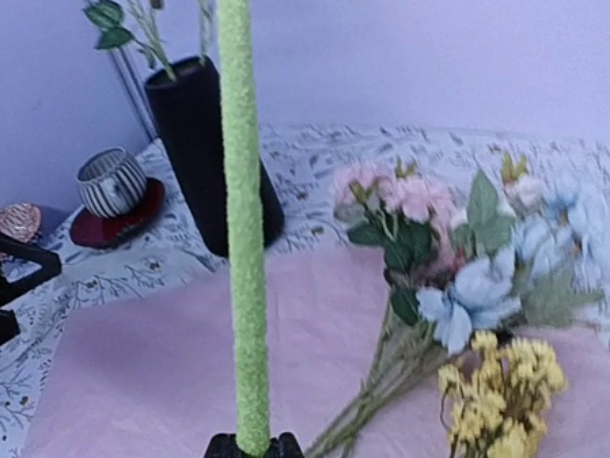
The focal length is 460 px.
Query: Compared with the black vase, does the mug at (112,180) need the focus ring turned more toward minimum focus?
Result: no
Query: A puck slides from the mug horizontally toward the left border of the image. Will it go over the image's central vertical line?
Result: no
Query: With y measured upward from the image's bottom edge, is the y of the mug less than the y of the black vase?
Result: yes
Query: Towing the mug and the black vase away from the lens together, is the mug the trailing one?
Result: no
Query: Scanning the photo from its right edge to its left, does the centre come after or before the black vase?
Result: before
Query: To spot the black vase near the beginning of an edge-to-edge sweep of the photo, should the sweep begin at the left or right edge?
Result: left
